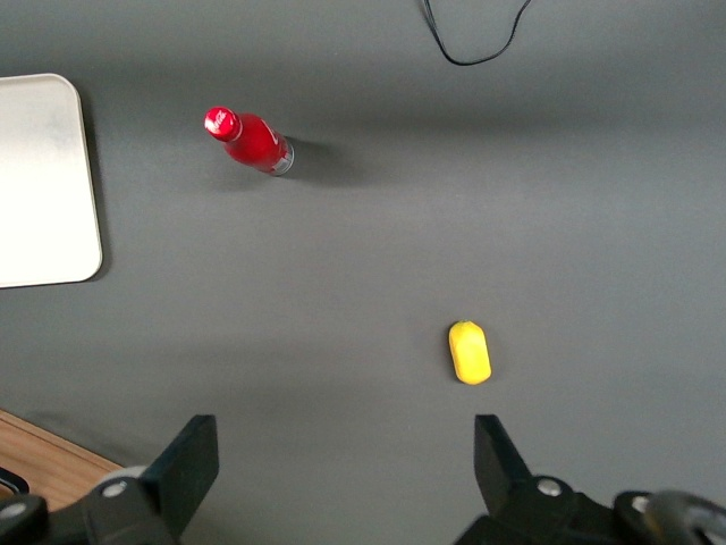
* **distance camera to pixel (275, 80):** 55.7 cm.
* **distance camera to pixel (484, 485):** 13.1 cm.
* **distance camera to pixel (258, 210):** 57.7 cm.
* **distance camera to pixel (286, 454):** 62.6 cm.
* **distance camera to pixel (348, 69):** 55.5 cm.
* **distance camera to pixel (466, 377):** 57.3 cm.
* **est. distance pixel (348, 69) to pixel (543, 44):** 23.9 cm.
